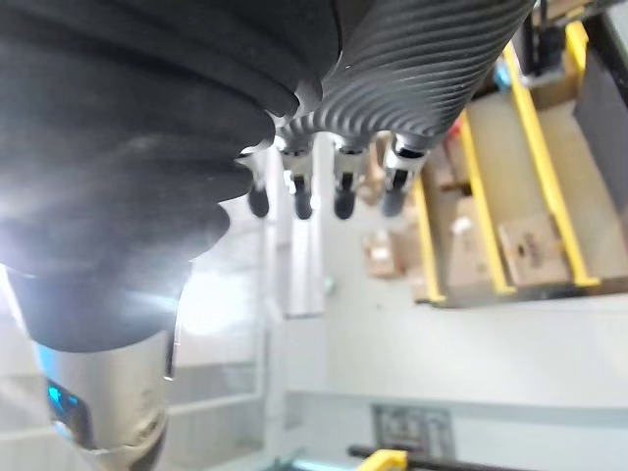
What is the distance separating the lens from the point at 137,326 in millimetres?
68

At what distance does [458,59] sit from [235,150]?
0.05 metres

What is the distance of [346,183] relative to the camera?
0.504ft

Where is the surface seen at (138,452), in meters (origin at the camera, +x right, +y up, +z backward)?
(-0.049, -0.059, -0.086)

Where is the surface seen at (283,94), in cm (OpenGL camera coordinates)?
(-0.5, 2.9, -5.6)

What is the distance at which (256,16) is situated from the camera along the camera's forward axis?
0.136 ft

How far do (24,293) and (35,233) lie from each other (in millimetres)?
16

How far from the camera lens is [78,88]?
40 millimetres

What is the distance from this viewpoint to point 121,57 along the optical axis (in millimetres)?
40

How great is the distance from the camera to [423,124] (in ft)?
0.28

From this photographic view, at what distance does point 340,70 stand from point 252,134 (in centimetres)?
2.6

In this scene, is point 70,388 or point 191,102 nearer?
point 191,102

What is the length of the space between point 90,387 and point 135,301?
0.087 ft

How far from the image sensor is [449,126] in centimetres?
9.0

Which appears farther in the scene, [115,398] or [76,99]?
[115,398]

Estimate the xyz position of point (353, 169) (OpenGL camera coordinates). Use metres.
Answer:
(0.022, 0.038, -0.142)

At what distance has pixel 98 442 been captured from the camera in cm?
7.9

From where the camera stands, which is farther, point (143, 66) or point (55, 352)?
point (55, 352)

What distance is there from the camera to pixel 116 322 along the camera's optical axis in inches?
2.51

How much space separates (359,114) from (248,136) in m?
0.04
